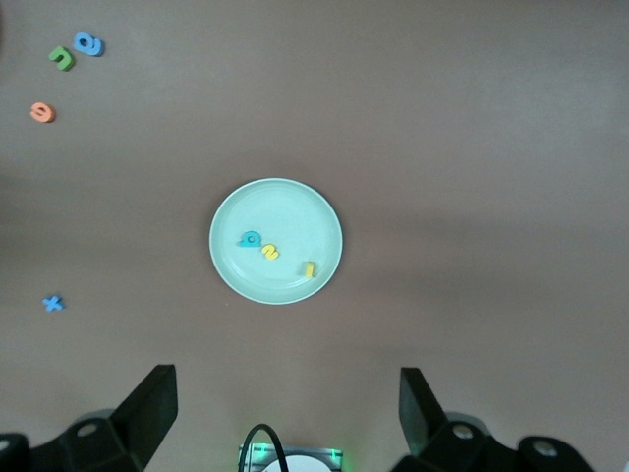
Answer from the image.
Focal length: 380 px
Camera-to-spot at pixel (452,407) range? Report lengths in centimetres.
69 centimeters
depth of the spot at pixel (131,214)
Report lengths in centimetres.
58 centimeters
What's the depth of the spot at pixel (371,18) in this frame? Report lengths in centimetres.
51 centimeters
